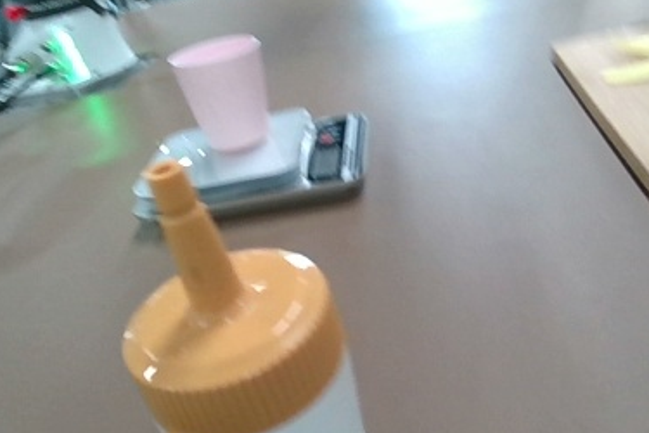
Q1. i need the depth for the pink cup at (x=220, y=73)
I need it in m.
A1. 0.545 meters.

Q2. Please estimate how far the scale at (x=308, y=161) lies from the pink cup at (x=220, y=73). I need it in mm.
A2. Looks like 103 millimeters.

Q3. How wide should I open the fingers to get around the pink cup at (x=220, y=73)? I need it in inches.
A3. Just about 2.6 inches.

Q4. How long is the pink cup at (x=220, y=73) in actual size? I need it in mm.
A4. That's around 104 millimeters.

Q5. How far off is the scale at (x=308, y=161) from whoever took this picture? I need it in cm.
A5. The depth is 58.0 centimeters.

